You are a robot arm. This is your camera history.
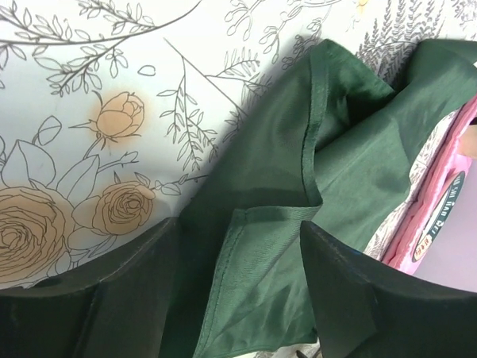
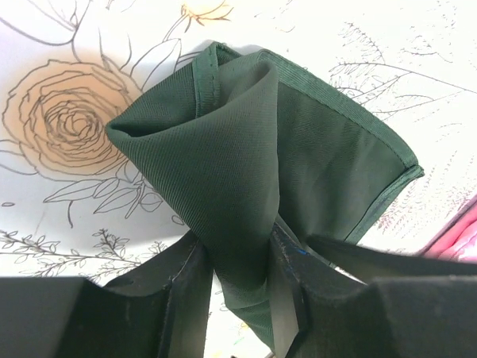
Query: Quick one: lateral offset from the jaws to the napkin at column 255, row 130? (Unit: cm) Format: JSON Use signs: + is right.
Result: {"right_cm": 0.6}
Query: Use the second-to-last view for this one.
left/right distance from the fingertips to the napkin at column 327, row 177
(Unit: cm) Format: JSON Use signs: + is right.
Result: {"right_cm": 5.5}
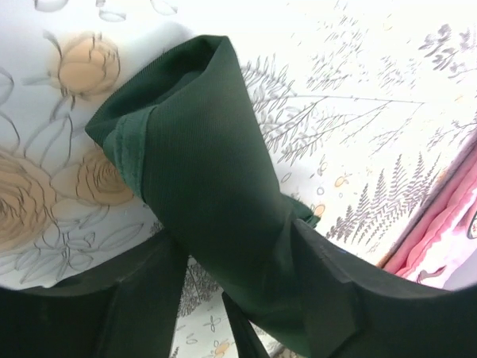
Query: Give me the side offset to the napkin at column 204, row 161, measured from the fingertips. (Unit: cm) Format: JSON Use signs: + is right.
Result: {"right_cm": -1.1}
